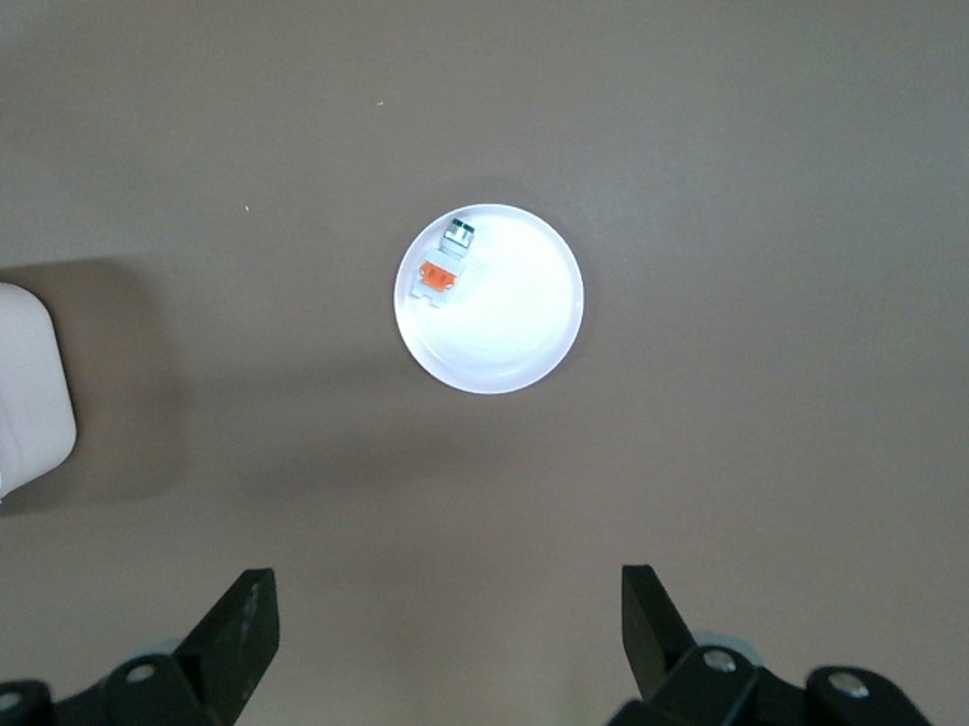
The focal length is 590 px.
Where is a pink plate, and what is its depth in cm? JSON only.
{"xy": [515, 333], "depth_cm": 59.0}
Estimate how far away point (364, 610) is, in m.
0.636
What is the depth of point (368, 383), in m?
0.602
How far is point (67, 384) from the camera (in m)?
0.609
